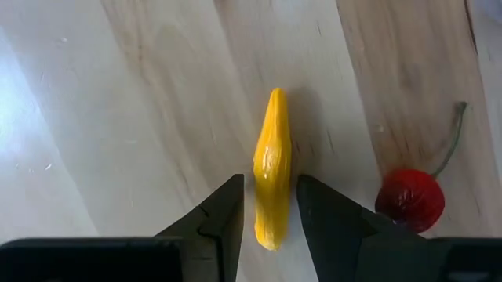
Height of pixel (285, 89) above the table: 0.0 cm.
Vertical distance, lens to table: 10.3 cm.
